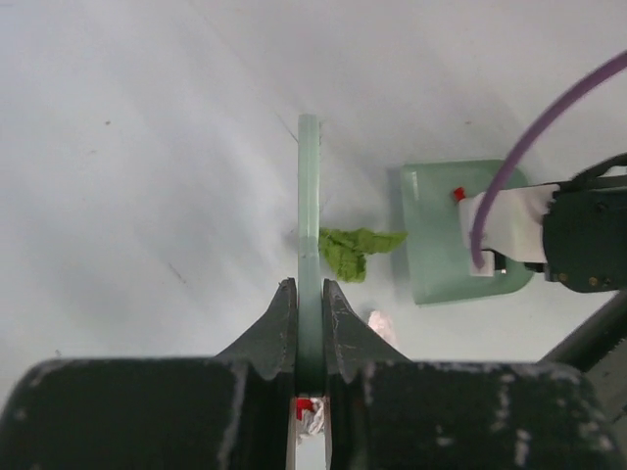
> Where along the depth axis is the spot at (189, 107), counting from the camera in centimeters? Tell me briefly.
From the viewpoint of this photo, the spot at (189, 107) is 38.2 cm away.
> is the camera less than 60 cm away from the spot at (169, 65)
yes
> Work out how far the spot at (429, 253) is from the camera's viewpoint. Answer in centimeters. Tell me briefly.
The distance between the lens and the spot at (429, 253) is 40.0 cm.
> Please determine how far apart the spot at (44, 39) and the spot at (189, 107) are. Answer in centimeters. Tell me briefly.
Measured point to point, the spot at (44, 39) and the spot at (189, 107) are 15.4 cm apart.
